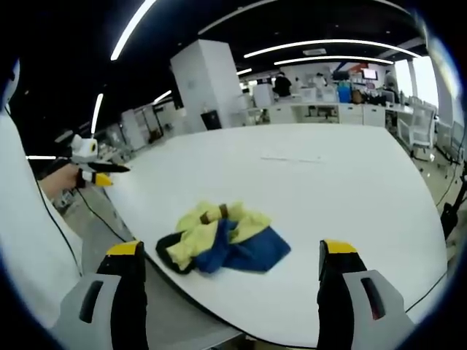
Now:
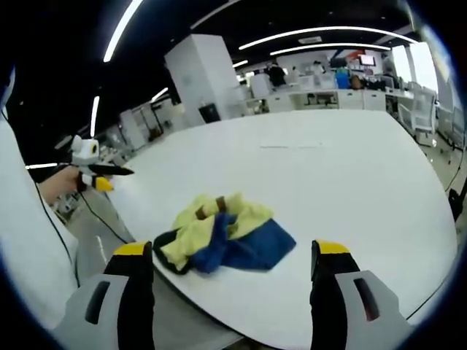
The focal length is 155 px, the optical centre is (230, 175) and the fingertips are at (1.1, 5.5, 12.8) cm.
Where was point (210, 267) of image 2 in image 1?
[211, 267]
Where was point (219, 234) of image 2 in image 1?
[221, 238]
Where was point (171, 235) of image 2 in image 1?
[175, 237]
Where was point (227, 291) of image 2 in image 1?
[228, 290]
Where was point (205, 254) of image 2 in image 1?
[207, 256]
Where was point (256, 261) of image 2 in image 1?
[254, 263]
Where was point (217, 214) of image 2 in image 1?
[220, 219]
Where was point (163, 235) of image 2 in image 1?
[167, 237]
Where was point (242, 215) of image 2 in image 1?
[242, 222]
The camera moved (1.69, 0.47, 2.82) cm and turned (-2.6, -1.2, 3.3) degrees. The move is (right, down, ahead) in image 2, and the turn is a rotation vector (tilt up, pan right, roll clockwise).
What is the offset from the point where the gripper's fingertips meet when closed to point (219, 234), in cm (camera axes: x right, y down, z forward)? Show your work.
Same point in image 1: (221, 238)
Lens distortion: small
With the camera's turn undone = (221, 238) rotated by (2.6, 1.2, -3.3) degrees = (228, 230)
Disparity in x = 228 - 219 = 9 px, too small to triangulate
Estimated depth ≈ 27.8 cm
Right of the camera ≈ -2.2 cm
Down from the camera ≈ 11.2 cm
From the fingertips = (right, down, depth) - fingertips = (-2.2, 11.2, 27.8) - (1.1, 5.5, 12.8) = (-3.3, 5.7, 15.0) cm
Between the fingers? no
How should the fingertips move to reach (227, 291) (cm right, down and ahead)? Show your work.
Same point in image 1: (228, 290)
Lens distortion: too large to triangulate
Estimated depth ≈ 20.6 cm
Right of the camera ≈ -0.6 cm
Down from the camera ≈ 19.4 cm
From the fingertips = (right, down, depth) - fingertips = (-0.6, 19.4, 20.6) - (1.1, 5.5, 12.8) = (-1.7, 13.9, 7.8) cm
Between the fingers? no
